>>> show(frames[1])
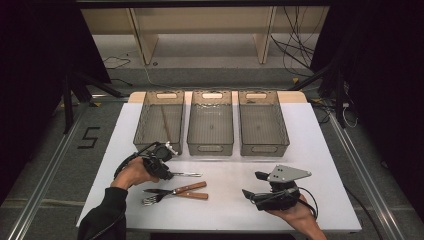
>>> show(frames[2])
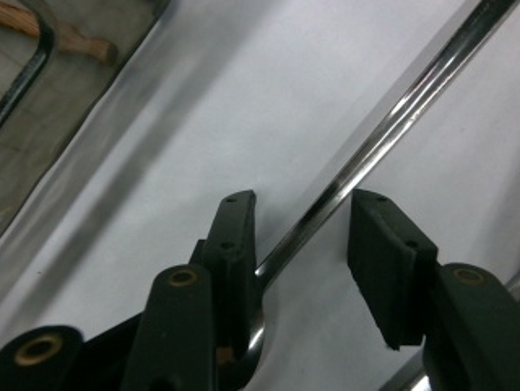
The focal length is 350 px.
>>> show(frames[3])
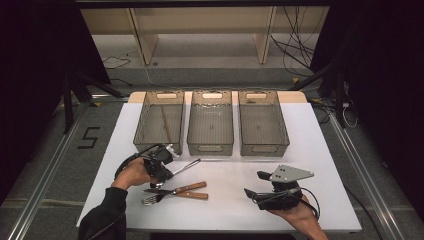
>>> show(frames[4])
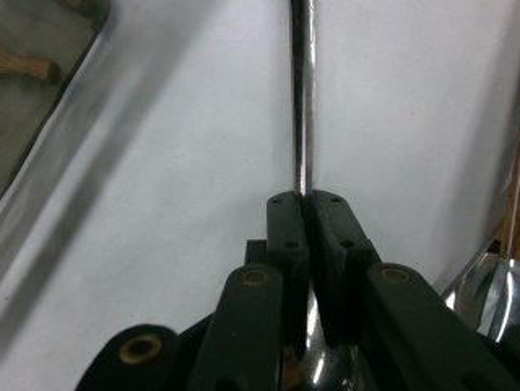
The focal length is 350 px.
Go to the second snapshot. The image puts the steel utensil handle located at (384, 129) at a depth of 10.8 centimetres.
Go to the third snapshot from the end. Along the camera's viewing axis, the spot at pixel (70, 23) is 8.0 centimetres out.
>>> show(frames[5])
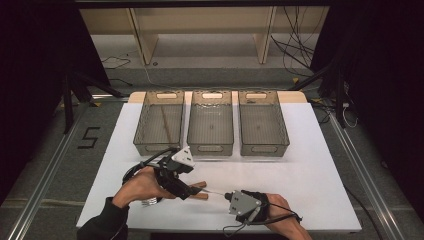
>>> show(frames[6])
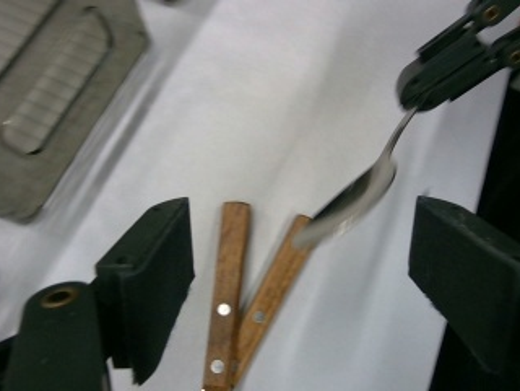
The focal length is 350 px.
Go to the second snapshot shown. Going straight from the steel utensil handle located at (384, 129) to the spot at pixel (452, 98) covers 2.3 centimetres.
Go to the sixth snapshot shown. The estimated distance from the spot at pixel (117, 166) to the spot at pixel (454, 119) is 22.3 centimetres.
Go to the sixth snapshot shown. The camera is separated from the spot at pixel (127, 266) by 7.0 centimetres.
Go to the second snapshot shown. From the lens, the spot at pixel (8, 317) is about 11.5 centimetres away.
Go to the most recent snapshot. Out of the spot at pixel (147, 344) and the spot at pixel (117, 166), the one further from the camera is the spot at pixel (117, 166).
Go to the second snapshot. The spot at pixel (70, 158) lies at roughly 11.2 centimetres from the camera.
